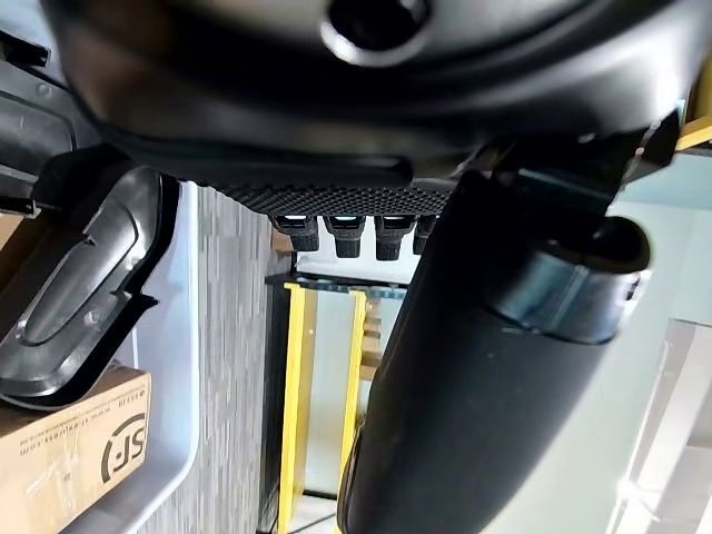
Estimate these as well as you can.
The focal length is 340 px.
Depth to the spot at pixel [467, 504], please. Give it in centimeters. 7.8 cm
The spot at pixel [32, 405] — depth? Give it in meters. 0.319 m
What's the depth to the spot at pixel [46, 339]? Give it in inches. 12.7 in
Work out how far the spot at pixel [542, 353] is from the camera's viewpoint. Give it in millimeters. 61 mm
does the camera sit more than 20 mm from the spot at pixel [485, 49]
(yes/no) yes
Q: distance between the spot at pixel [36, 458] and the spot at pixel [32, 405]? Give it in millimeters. 54 mm
